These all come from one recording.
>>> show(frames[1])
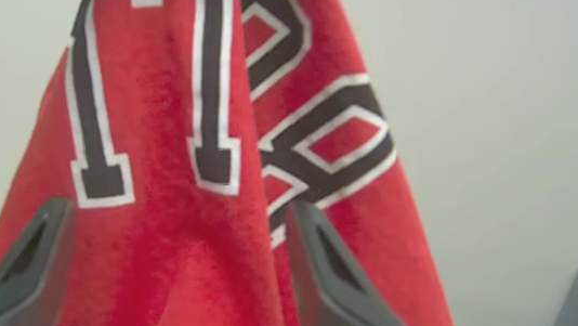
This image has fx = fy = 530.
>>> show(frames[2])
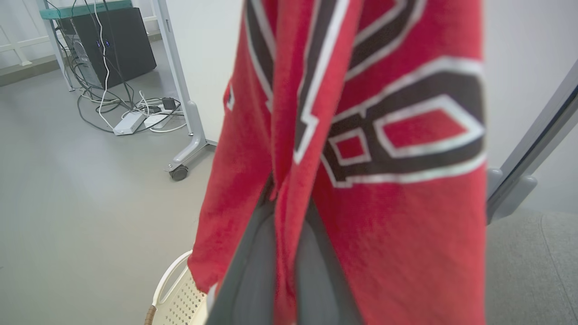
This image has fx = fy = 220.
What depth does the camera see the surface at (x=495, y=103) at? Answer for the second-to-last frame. 623 mm
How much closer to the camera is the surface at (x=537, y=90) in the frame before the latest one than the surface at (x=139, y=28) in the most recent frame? 928 mm
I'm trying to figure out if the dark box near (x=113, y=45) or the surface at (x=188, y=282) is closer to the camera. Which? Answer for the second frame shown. The surface at (x=188, y=282)
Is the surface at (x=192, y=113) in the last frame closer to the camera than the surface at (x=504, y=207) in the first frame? No
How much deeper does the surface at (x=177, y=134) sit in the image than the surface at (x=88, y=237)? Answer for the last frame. 437 mm
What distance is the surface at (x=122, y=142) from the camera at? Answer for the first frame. 114 mm
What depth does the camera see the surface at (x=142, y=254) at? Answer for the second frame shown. 595 mm
